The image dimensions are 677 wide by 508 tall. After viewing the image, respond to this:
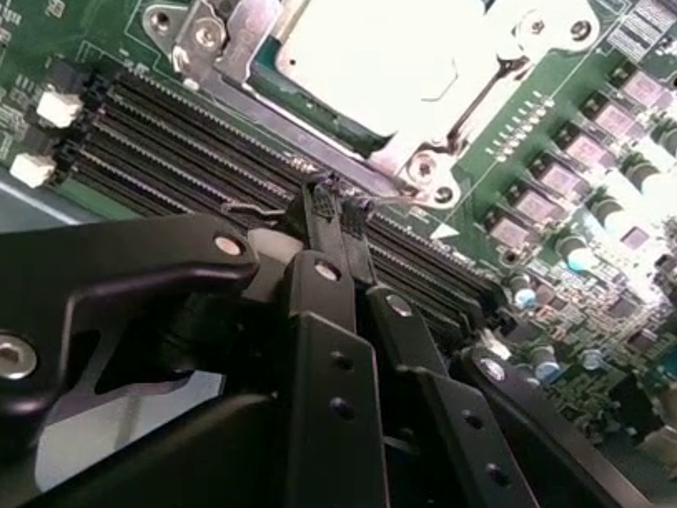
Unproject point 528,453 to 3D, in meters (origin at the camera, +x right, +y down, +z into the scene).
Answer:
(0.030, 0.032, 0.109)

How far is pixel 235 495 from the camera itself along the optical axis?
7.4 centimetres

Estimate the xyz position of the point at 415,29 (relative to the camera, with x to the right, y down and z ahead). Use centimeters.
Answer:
(1.9, -5.6, 16.8)

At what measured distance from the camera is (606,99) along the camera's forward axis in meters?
0.18

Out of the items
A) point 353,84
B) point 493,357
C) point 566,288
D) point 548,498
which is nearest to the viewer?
point 548,498

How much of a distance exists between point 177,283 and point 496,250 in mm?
134

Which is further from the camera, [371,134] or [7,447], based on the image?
[371,134]

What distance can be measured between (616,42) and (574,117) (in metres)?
0.02

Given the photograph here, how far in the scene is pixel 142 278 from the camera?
0.09 m

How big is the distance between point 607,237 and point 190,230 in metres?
0.15

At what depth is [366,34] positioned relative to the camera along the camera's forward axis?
0.17 m

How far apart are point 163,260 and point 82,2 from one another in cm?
10.3

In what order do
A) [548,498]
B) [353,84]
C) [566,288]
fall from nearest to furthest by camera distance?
[548,498] → [353,84] → [566,288]

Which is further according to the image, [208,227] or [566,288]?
[566,288]

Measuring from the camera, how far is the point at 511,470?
0.296 ft

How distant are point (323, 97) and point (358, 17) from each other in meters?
0.02

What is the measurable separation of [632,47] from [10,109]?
6.73 inches

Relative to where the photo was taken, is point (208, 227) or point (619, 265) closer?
point (208, 227)

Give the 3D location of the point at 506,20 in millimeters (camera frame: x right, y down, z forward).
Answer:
(41, -58, 169)

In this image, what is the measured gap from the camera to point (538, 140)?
193mm

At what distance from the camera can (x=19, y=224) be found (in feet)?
0.60

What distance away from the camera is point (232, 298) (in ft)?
0.36

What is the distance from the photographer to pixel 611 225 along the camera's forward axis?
0.20 meters
